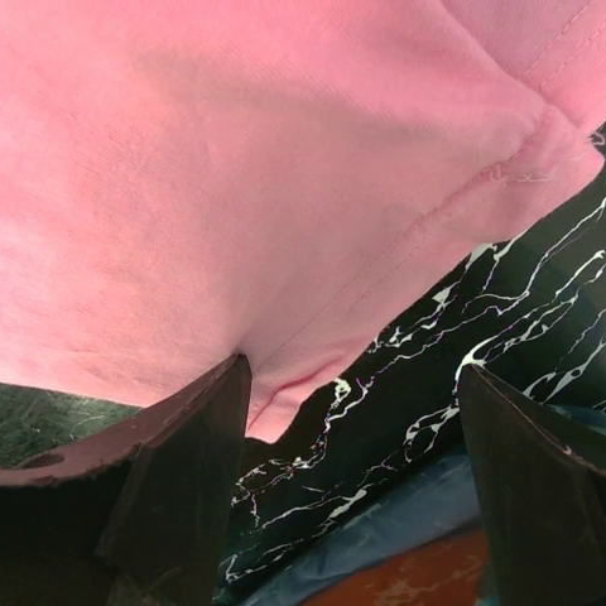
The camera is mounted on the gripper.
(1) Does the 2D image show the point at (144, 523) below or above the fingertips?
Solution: Below
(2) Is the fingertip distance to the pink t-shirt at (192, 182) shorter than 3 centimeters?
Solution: No
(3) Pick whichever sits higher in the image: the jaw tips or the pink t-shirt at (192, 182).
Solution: The pink t-shirt at (192, 182)
